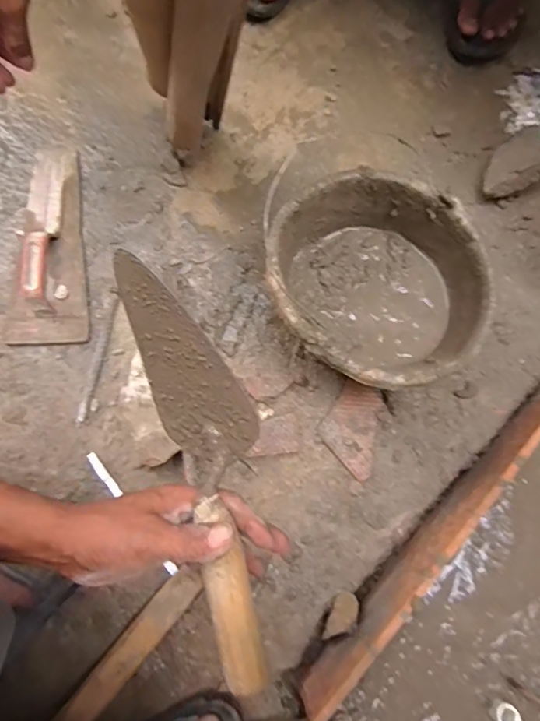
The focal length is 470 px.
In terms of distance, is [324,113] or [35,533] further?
[324,113]

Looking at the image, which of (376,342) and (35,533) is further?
(376,342)

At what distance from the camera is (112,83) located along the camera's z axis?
715 millimetres

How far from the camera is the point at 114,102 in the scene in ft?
2.339

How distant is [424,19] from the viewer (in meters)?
0.744

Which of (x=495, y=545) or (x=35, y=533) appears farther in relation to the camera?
(x=495, y=545)

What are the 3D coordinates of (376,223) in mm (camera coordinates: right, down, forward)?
(131, -167, 576)

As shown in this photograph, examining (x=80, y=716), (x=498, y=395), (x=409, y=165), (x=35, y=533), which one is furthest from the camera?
(x=409, y=165)

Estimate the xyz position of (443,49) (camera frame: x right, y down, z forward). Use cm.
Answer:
(27.1, -48.5, 73.3)

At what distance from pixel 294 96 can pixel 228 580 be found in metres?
0.677

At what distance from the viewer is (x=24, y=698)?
20.42 inches

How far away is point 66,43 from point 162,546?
0.785 meters

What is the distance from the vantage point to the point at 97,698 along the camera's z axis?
51.5cm

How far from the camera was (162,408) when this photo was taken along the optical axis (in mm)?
358

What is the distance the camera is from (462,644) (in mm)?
529

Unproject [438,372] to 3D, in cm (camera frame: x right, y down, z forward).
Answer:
(16.8, 1.2, 46.9)

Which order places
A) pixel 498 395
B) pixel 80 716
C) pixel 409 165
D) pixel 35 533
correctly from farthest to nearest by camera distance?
pixel 409 165, pixel 498 395, pixel 80 716, pixel 35 533

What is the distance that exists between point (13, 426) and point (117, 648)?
0.293 meters

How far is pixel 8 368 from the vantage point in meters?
0.612

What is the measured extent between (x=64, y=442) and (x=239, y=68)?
0.595 meters

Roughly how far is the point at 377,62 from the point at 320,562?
2.422 feet

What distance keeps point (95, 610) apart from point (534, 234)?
75.5cm

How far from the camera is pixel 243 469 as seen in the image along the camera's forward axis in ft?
1.950
